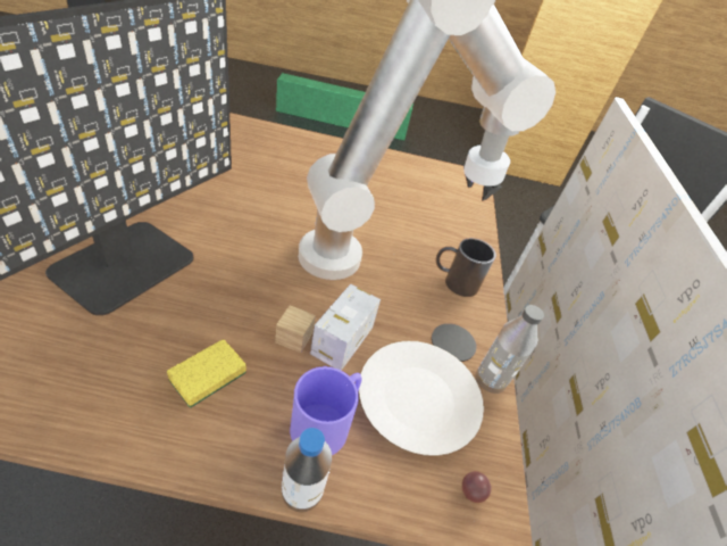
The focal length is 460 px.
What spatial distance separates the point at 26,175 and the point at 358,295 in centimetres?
53.2

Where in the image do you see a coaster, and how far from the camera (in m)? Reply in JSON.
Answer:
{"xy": [454, 341], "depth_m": 0.891}

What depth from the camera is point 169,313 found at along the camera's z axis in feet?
2.725

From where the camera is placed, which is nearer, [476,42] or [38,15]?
[38,15]

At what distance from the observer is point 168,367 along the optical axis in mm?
753

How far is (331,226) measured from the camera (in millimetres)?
864

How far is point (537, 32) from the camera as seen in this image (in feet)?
7.507

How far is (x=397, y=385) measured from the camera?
79.8cm

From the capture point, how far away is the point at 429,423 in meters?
0.756

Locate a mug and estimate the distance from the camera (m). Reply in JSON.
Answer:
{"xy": [465, 269], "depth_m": 0.943}

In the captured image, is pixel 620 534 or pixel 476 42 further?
pixel 620 534

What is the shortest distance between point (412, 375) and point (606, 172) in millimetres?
783

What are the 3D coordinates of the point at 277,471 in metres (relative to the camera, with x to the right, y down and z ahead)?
(-0.124, 0.288, 0.664)

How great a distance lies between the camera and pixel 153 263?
89.7 centimetres

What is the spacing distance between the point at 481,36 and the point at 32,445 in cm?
88.2

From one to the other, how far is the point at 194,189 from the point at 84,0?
1145 mm

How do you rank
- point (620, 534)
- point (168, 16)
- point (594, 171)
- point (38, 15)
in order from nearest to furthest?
point (38, 15)
point (168, 16)
point (620, 534)
point (594, 171)

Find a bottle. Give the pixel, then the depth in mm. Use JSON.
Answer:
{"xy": [509, 350], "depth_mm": 746}

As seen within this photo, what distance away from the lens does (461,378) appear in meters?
0.819

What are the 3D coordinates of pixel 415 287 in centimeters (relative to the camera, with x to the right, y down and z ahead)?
(11.1, 3.1, 98.7)
